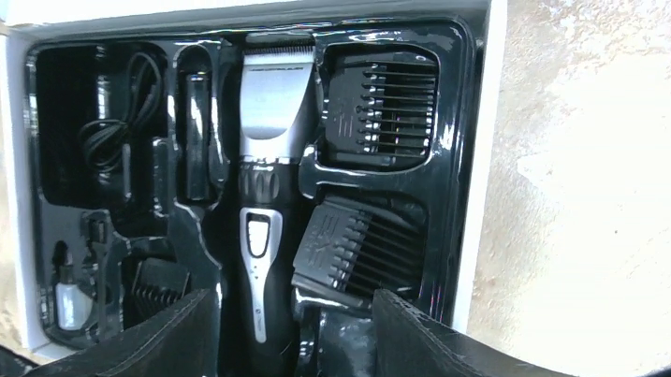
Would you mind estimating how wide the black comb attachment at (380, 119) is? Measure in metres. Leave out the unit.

0.046

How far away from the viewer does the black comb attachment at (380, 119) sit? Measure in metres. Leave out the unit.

0.172

